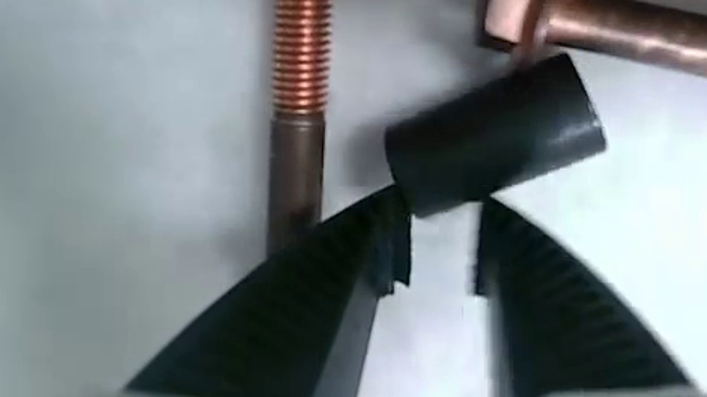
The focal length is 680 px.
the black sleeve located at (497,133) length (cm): 3.7
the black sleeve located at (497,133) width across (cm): 1.8
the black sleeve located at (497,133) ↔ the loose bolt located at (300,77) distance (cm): 3.5
